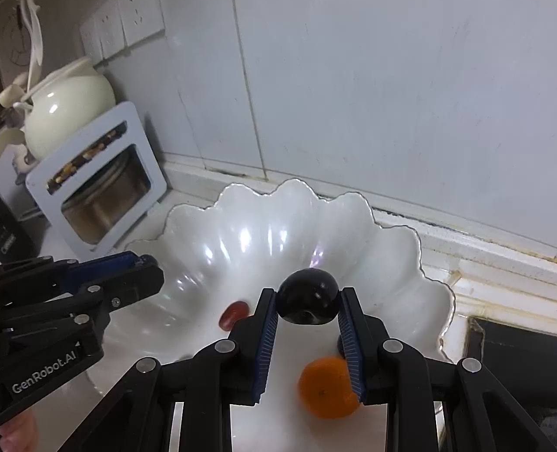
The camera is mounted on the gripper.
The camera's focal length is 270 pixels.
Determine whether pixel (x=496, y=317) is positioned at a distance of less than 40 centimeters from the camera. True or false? True
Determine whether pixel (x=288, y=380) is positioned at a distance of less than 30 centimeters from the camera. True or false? True
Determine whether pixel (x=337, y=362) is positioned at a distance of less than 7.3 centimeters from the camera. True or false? False
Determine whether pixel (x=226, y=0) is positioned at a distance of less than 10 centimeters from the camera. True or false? False
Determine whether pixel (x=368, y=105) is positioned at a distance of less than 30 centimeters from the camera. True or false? True
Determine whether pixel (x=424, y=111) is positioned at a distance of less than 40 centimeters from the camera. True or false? True
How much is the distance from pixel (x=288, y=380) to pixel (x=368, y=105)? 23.1 centimeters or so.
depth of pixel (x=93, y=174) Estimated at 28.5 centimeters.
